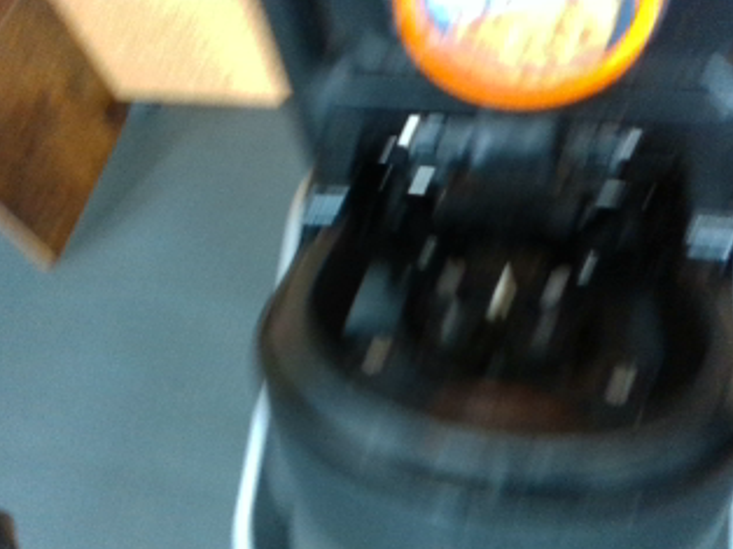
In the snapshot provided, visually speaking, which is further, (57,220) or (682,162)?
(57,220)

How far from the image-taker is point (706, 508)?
4.82 inches

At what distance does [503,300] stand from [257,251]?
374 mm

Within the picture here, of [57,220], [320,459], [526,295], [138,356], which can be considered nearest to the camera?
[320,459]

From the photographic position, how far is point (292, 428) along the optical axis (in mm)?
134

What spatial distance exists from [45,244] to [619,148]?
48.4cm

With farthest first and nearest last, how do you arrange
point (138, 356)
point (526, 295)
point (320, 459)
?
point (138, 356) > point (526, 295) > point (320, 459)

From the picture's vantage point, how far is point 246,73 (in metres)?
0.575

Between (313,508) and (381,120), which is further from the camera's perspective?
(381,120)

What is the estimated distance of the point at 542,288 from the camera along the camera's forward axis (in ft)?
0.557

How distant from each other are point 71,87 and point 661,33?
1.700 ft

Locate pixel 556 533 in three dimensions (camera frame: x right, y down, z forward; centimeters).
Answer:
(3.0, 4.2, 11.5)

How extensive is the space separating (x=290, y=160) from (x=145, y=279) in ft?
0.474

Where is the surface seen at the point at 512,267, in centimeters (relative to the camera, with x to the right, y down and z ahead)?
(3.6, -0.2, 17.4)

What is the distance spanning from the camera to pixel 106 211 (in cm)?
56.8

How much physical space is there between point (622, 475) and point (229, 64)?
0.516m

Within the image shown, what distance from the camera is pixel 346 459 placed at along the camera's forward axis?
0.415 feet

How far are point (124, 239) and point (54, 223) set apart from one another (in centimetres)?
6.1

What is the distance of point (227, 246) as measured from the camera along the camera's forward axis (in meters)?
0.529

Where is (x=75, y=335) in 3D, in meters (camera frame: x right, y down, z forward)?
(-0.203, 0.042, 0.507)

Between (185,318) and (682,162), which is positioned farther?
(185,318)

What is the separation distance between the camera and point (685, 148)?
0.574 ft

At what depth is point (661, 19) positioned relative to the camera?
0.497 feet
